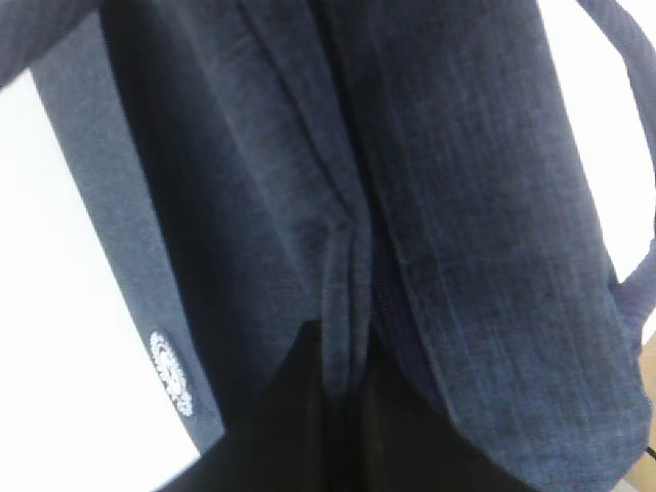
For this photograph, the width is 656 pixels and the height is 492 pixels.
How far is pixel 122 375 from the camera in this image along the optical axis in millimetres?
269

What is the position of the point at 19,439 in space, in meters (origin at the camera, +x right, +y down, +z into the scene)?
(-0.154, 0.105, 0.255)

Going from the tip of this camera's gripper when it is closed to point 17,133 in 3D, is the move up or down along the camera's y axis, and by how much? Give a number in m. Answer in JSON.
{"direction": "up", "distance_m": 0.080}

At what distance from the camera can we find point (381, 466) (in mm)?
65

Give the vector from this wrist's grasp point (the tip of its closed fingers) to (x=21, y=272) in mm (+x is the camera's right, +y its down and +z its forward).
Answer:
(-157, -10, 136)

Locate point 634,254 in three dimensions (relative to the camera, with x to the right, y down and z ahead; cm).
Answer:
(22.2, 1.8, 36.8)

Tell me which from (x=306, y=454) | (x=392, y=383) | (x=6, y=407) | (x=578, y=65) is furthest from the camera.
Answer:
(x=578, y=65)

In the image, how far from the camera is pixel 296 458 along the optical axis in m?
0.068

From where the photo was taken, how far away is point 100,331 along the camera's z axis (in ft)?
0.875

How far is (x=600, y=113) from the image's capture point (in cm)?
36.3

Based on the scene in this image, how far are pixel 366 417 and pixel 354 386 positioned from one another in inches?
0.42

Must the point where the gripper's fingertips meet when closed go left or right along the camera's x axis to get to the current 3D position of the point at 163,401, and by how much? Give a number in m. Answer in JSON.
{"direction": "left", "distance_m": 0.091}

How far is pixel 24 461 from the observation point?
255 mm

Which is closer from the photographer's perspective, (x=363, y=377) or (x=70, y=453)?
(x=363, y=377)

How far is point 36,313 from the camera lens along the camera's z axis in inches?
10.17

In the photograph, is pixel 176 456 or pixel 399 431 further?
pixel 176 456

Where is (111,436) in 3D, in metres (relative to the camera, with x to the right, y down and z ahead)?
(-0.114, 0.108, 0.267)

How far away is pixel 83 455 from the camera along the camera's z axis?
0.862 feet

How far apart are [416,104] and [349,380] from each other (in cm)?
5.5

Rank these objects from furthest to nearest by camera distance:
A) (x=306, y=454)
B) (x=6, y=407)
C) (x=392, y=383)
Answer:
1. (x=6, y=407)
2. (x=392, y=383)
3. (x=306, y=454)

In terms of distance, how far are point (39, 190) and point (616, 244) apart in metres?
0.370

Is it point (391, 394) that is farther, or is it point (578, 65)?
point (578, 65)

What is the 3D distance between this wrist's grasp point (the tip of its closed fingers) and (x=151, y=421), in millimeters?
194

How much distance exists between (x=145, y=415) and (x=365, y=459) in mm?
237

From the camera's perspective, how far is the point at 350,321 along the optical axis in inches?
3.78
